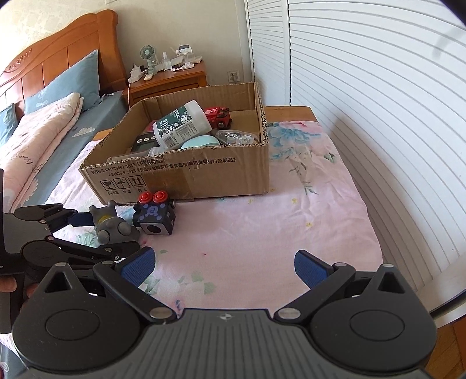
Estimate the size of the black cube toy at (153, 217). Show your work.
True size ~ 5.0 cm
Edge pixels: (153, 234), (154, 193)
Size in pixels = sqrt((154 - 153)**2 + (234 - 193)**2) = 41 px
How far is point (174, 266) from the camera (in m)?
0.22
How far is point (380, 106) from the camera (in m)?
0.30
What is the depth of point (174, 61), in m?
1.14
